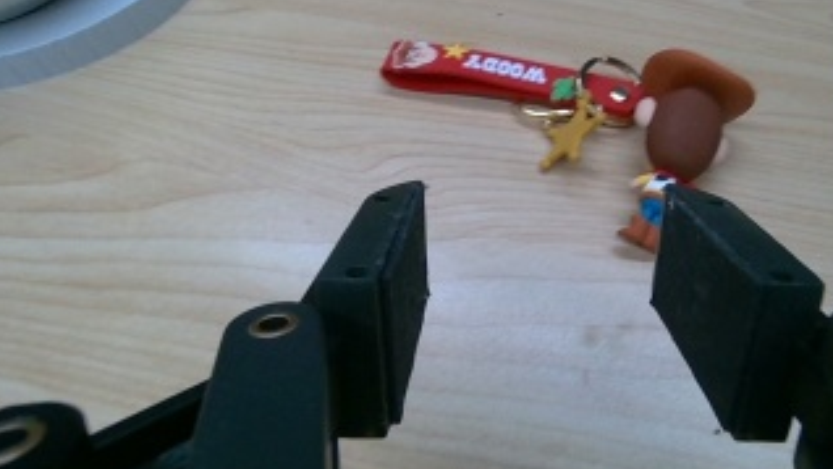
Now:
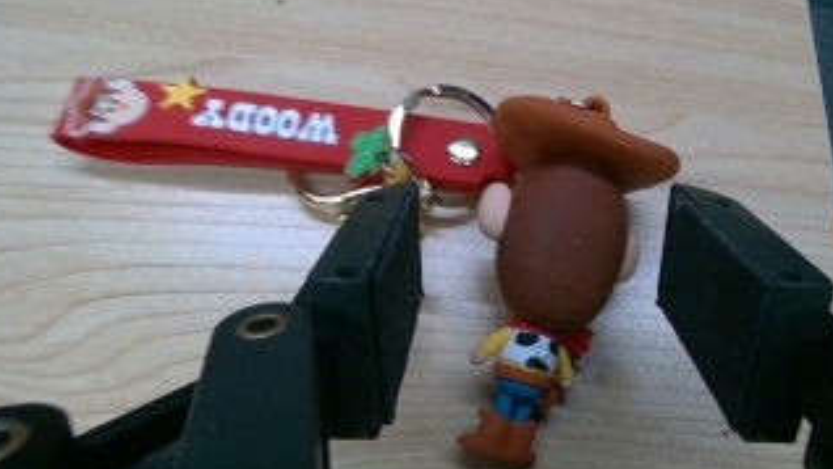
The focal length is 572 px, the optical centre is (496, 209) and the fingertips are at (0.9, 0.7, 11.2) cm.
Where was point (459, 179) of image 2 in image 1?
[617, 108]
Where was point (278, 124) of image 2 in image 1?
[511, 70]
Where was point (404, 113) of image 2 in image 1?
[584, 72]
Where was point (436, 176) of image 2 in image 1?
[604, 104]
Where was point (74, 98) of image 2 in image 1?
[394, 50]
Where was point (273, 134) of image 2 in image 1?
[508, 75]
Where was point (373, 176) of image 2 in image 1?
[566, 102]
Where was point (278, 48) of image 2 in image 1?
[499, 39]
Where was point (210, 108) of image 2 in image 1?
[472, 59]
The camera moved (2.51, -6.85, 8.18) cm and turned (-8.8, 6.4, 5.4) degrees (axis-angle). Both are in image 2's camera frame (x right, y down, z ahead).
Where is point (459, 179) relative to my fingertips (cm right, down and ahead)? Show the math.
Match in image 1: (617, 108)
Lens distortion: small
Without the rotation = (617, 108) rotated by (8.8, -6.4, -5.4) degrees = (541, 8)
Disparity in y = 8 - 179 = -171 px
Pixels from centre = 8 - 209 = -201 px
Depth = (focal length * move down - pixels from centre * move ahead) / disparity = (572 * (-6.85) - (-201) * 8.18) / (-171) = (-3918.2 - (-1644.18)) / (-171) = -2274.02 / (-171) = 13.3 cm
Right of the camera = (x - centre x) * depth / focal length = (459 - 496) * 13.3 / 572 = -0.9 cm
Down from the camera = (y - centre y) * depth / focal length = (179 - 209) * 13.3 / 572 = -0.7 cm
From the fingertips = (right, down, depth) - fingertips = (-0.9, -0.7, 13.3) - (0.9, 0.7, 11.2) = (-1.8, -1.4, 2.1) cm
Between the fingers? no
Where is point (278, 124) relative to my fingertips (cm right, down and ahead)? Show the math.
Match in image 1: (511, 70)
Lens distortion: small
Without the rotation = (511, 70) rotated by (8.8, -6.4, -5.4) degrees = (428, -26)
Disparity in x = 428 - 278 = 150 px
Pixels from centre = 428 - 496 = -68 px
Depth = (focal length * move right - pixels from centre * move ahead) / disparity = (572 * 2.51 - (-68) * 8.18) / 150 = (1435.72 - (-556.24)) / 150 = 1991.96 / 150 = 13.3 cm
Right of the camera = (x - centre x) * depth / focal length = (278 - 496) * 13.3 / 572 = -5.1 cm
Down from the camera = (y - centre y) * depth / focal length = (124 - 209) * 13.3 / 572 = -2.0 cm
From the fingertips = (right, down, depth) - fingertips = (-5.1, -2.0, 13.3) - (0.9, 0.7, 11.2) = (-6.0, -2.7, 2.1) cm
Between the fingers? no
